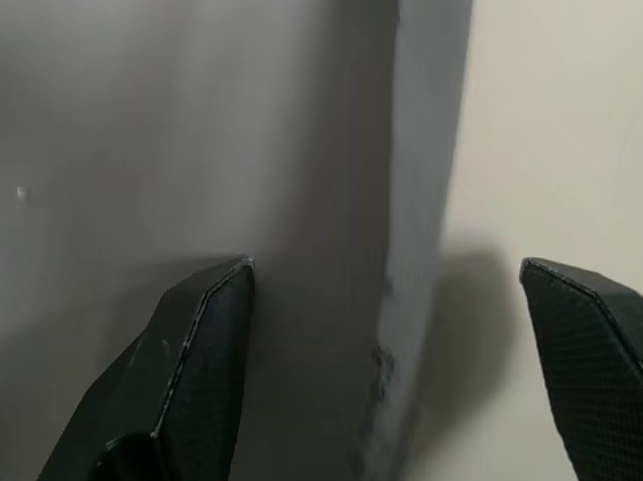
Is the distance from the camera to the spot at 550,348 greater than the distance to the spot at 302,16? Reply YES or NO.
NO

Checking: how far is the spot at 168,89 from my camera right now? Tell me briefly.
Roughly 12.1 cm from the viewpoint.

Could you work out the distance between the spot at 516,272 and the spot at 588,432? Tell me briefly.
Estimated: 4.0 cm.

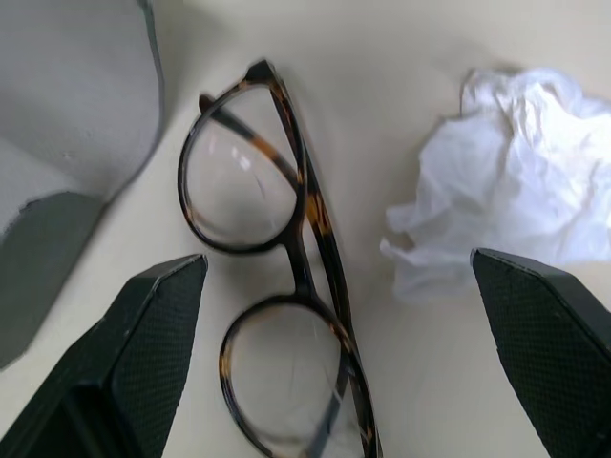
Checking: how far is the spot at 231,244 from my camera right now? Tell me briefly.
Roughly 12.9 cm from the viewpoint.

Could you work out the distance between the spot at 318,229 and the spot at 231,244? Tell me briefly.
Estimated: 3.0 cm.

